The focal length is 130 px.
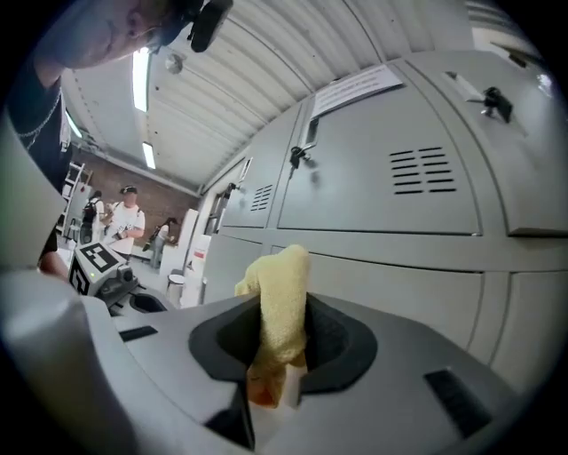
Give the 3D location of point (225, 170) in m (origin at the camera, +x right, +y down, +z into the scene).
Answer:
(-1.285, -1.210, 2.643)

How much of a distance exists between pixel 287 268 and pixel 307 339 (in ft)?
0.193

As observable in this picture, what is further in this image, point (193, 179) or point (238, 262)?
point (193, 179)

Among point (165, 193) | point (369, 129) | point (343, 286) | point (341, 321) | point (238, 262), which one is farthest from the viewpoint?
point (165, 193)

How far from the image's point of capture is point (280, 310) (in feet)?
0.256

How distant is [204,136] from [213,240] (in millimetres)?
2536

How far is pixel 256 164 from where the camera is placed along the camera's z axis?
408 mm

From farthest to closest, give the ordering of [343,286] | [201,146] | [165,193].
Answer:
[165,193], [201,146], [343,286]

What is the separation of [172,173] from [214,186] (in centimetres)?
179.7

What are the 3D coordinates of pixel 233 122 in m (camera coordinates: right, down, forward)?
(-0.756, -1.529, 1.613)

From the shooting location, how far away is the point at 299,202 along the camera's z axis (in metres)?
0.216

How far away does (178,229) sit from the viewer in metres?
3.681

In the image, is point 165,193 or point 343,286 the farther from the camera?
point 165,193

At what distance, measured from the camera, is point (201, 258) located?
146.0 cm

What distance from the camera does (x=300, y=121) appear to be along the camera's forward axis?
30.7 centimetres

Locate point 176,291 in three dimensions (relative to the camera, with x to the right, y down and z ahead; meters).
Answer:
(-2.090, 1.263, 1.996)

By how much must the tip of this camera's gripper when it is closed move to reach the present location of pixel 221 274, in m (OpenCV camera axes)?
(-0.159, 0.072, 0.212)

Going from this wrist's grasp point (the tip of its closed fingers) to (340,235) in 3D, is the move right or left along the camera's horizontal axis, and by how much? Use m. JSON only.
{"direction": "right", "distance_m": 0.072}

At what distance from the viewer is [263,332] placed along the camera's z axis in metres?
0.083

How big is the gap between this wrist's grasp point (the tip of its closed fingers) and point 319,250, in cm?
8.0

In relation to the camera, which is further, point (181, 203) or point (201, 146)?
point (181, 203)

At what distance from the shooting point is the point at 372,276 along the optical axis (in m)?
0.112

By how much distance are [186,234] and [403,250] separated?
13.991 feet

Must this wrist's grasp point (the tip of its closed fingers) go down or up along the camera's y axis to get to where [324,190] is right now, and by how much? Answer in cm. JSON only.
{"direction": "up", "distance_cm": 10.5}

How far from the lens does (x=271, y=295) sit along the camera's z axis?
0.084m

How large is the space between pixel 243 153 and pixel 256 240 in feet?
7.347

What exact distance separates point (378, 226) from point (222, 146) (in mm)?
2859
